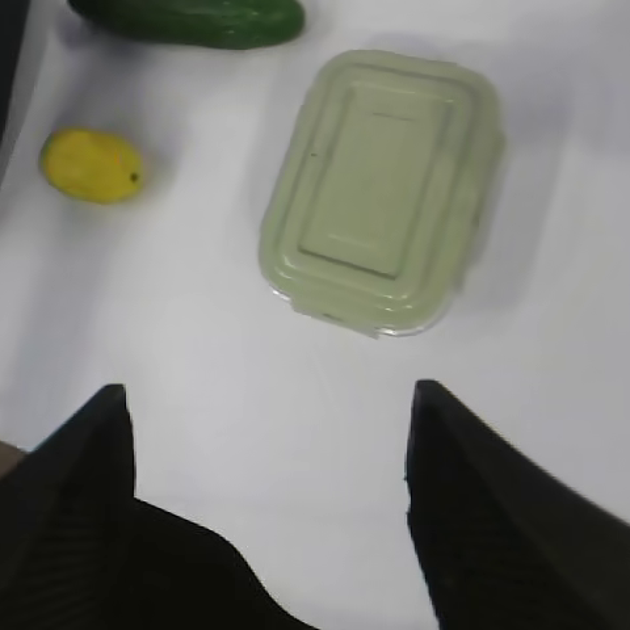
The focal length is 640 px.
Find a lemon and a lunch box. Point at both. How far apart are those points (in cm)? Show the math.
Lemon: pixel (92, 166), depth ≈ 39.7 cm
Lunch box: pixel (381, 190), depth ≈ 33.6 cm
Offset in the image plane ≈ 16.9 cm
Depth offset = 39.7 − 33.6 = 6.1 cm
Total distance = √(offset in the image plane² + depth offset²) = √(16.9² + 6.1²) = 18.0 cm
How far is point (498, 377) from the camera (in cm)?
35.6
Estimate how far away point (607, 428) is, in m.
0.337
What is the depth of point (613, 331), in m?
0.344
